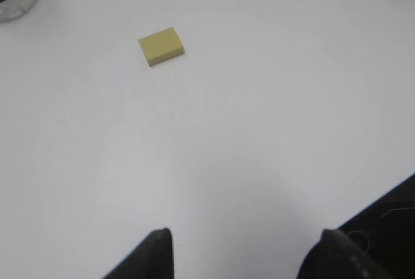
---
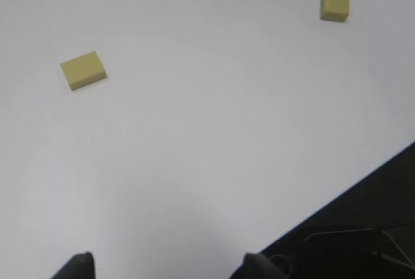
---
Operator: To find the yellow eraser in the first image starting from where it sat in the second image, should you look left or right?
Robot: Right.
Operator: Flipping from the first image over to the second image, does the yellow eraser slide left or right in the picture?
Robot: Left.
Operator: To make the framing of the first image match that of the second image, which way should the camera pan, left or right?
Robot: Right.
